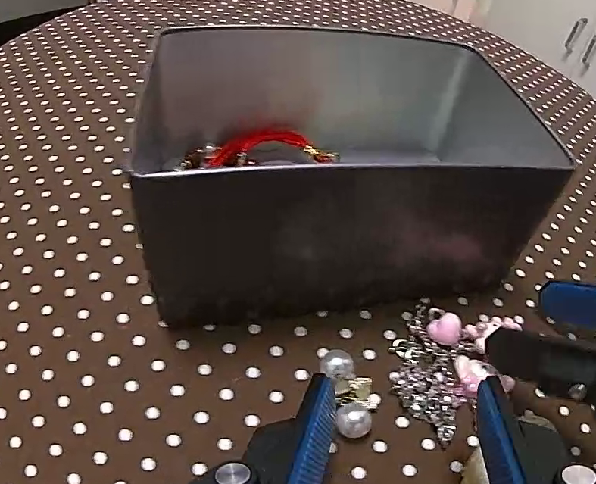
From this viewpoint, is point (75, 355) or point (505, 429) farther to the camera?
point (75, 355)

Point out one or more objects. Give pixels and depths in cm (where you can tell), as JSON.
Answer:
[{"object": "red cord bracelet", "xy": [260, 146]}, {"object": "grey metal box", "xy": [344, 245], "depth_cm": 14.1}]

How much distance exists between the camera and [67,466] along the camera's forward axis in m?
0.119

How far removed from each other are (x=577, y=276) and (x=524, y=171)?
9.6 cm

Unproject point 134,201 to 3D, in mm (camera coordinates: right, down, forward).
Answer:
(-42, -10, 114)

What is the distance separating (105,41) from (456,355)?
30.9 centimetres

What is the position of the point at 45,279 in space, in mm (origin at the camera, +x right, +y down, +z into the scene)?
(-101, 12, 164)

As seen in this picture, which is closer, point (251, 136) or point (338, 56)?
point (338, 56)

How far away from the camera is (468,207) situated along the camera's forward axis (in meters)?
0.138

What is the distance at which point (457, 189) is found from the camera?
0.427 ft

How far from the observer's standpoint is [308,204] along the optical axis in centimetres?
12.5

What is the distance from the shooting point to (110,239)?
7.12 inches

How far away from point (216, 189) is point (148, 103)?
0.177ft

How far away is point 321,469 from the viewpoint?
3.74 inches

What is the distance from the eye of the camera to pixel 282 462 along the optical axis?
83 mm

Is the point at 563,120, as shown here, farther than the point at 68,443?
Yes

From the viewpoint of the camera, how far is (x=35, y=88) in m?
0.254

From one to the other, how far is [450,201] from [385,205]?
0.021 m
